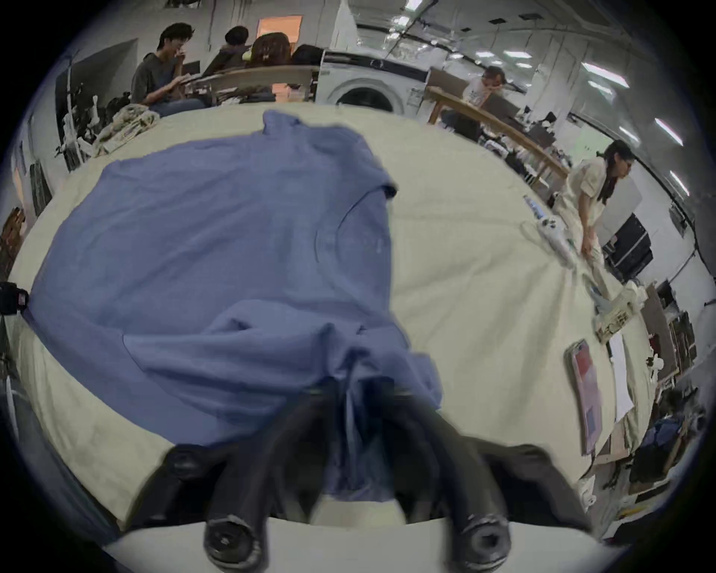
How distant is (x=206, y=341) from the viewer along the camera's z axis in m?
0.10

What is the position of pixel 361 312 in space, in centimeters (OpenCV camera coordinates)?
(0.2, 1.7, 13.7)

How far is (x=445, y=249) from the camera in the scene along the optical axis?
216 millimetres

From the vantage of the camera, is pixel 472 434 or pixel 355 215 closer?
pixel 472 434

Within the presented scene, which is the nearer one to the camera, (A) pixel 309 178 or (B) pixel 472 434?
(B) pixel 472 434

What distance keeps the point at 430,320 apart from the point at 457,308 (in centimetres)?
3.2

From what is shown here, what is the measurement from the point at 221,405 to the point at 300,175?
0.820 ft

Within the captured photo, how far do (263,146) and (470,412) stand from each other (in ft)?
1.36

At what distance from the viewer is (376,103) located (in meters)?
0.89

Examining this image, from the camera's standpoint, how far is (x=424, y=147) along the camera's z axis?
40.5cm

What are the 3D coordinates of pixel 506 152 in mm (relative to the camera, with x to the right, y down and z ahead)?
(1861, -1685, 1864)

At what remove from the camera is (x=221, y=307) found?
0.444 ft

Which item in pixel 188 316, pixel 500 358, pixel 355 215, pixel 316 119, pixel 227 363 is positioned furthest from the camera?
pixel 316 119

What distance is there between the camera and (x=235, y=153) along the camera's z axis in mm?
249

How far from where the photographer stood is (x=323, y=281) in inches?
6.37

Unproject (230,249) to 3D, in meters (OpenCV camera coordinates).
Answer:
(-0.111, -0.033, 0.162)

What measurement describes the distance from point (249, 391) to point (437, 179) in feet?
1.23

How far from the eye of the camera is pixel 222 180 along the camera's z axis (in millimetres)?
210

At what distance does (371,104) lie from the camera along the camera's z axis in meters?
0.89

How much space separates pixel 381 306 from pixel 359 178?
0.17 metres

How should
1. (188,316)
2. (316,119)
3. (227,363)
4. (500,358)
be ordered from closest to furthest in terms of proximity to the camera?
(227,363)
(188,316)
(500,358)
(316,119)

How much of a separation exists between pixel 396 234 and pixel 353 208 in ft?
0.17

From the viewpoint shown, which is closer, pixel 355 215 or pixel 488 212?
pixel 355 215
